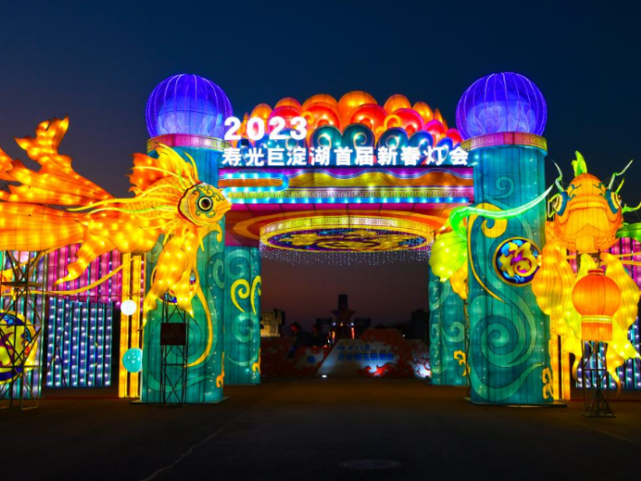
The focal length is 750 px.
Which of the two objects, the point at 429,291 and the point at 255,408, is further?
the point at 429,291

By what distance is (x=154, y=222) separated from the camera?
14.9 metres

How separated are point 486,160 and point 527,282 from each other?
284 cm

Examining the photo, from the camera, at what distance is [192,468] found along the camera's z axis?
28.3ft

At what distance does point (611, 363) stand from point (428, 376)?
1635cm

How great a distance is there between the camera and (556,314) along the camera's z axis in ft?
49.2

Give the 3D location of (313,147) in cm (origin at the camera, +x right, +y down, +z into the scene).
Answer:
(-17, -222, 1786)

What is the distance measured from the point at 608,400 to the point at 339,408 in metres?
5.50

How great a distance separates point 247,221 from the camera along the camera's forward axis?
21.6 meters

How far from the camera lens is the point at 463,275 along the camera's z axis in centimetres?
1940

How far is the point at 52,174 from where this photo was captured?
46.1ft

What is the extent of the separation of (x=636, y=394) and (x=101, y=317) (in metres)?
16.1

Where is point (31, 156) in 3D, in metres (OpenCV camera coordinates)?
(-5.35, -1.55, 13.85)

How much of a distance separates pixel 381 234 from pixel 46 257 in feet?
30.5

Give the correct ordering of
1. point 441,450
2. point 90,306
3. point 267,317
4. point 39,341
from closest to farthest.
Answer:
point 441,450 < point 39,341 < point 90,306 < point 267,317

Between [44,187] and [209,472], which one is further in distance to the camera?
[44,187]

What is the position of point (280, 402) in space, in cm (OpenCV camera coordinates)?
(-93, 382, 1754)

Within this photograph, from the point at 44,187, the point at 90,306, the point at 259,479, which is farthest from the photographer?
the point at 90,306

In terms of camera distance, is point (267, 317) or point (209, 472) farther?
point (267, 317)

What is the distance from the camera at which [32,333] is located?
1723 centimetres

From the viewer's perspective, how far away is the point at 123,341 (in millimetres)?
17815

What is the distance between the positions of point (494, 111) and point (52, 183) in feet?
30.8

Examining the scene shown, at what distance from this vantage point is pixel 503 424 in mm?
12789
